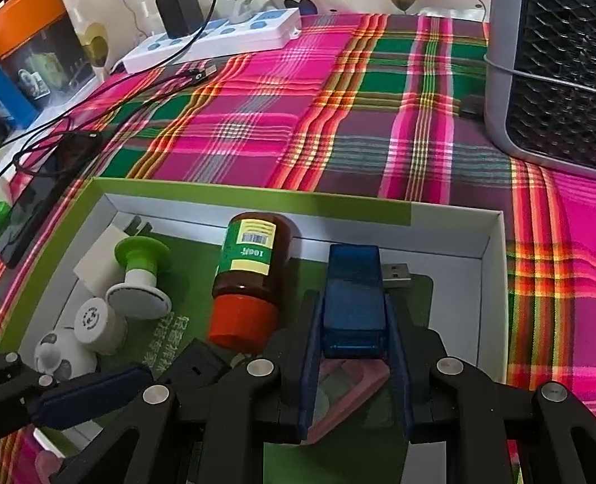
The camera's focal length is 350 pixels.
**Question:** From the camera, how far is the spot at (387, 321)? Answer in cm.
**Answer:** It's 10.7 cm away.

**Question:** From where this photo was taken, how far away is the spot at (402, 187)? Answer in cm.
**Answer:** About 18.2 cm.

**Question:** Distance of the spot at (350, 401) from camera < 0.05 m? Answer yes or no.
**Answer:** No

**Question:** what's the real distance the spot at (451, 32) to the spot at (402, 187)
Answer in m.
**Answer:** I get 0.242 m.

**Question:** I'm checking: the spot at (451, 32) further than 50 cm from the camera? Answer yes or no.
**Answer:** No

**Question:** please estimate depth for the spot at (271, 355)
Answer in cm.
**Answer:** Somewhere near 9.0 cm.

